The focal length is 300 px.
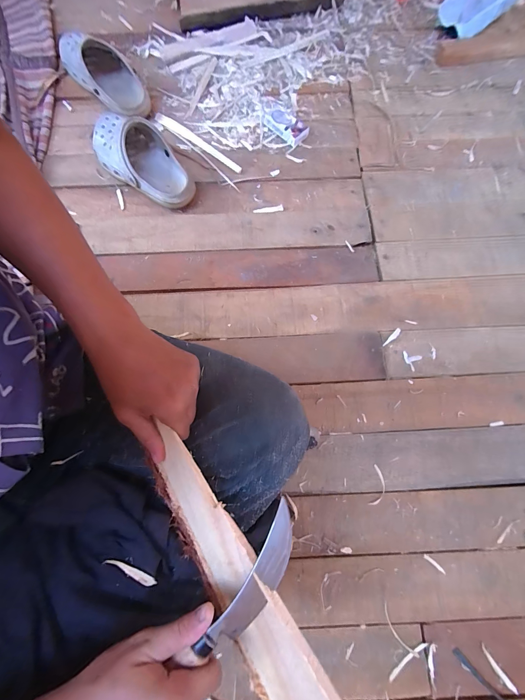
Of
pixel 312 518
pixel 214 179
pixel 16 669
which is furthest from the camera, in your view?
pixel 214 179

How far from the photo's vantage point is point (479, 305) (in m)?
0.585

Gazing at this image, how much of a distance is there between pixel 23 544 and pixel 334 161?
84.4cm

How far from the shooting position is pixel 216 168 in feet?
2.253

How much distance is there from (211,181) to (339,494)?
2.221 feet

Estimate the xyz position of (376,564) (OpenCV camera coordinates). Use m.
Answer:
(0.172, 0.329, 0.429)

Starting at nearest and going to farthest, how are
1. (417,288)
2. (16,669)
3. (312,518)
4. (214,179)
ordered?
(16,669) → (312,518) → (417,288) → (214,179)

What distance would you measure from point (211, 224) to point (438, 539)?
70.7 cm

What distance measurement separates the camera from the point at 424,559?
432mm

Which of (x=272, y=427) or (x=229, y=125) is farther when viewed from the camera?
(x=229, y=125)

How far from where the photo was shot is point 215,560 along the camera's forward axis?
0.259m

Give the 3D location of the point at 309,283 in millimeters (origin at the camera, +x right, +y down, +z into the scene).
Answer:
(93, -127, 605)

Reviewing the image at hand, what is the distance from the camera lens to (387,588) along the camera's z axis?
1.367 ft

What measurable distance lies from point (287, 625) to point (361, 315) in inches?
19.31

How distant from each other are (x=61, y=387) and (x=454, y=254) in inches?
28.44

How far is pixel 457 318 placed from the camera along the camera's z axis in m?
0.574

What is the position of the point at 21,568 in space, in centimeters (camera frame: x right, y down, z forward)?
(-22.7, 20.7, 26.2)

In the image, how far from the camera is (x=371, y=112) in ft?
2.492

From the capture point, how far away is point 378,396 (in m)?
0.527

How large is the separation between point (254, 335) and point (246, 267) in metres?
0.148

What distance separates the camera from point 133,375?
24.6 cm

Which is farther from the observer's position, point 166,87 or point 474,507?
point 166,87

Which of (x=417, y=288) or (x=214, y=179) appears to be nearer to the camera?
(x=417, y=288)
